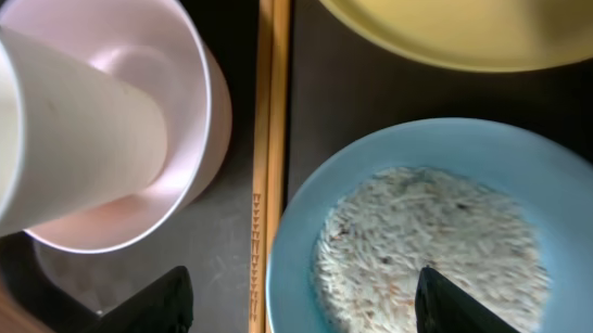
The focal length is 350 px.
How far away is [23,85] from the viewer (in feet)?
0.330

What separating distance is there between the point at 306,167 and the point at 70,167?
97 mm

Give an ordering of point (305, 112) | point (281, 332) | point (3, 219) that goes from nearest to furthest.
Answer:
point (3, 219) < point (281, 332) < point (305, 112)

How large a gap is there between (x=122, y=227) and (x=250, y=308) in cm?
7.3

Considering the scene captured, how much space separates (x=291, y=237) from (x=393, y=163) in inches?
2.17

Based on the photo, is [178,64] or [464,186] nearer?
[464,186]

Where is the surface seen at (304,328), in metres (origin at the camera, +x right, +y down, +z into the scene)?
(0.004, 0.071, 0.153)

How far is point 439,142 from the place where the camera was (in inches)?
5.23

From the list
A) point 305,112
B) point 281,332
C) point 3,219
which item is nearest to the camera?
point 3,219

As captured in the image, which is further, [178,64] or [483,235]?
[178,64]

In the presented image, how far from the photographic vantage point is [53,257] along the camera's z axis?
8.19 inches

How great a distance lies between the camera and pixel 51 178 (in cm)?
11.1

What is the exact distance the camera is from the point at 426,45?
153 mm

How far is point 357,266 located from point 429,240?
3.5 centimetres

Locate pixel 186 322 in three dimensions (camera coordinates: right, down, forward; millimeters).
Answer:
(-28, 40, 90)

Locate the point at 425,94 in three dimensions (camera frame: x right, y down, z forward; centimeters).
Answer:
(5.8, -3.2, 15.7)

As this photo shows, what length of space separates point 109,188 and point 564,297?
0.188m

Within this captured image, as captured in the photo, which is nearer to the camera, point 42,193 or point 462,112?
point 42,193

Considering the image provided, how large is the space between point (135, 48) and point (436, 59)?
150 millimetres

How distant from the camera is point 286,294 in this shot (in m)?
0.148

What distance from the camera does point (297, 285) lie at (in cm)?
15.6

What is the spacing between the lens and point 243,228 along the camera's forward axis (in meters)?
0.179

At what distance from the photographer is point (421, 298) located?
9.3 cm
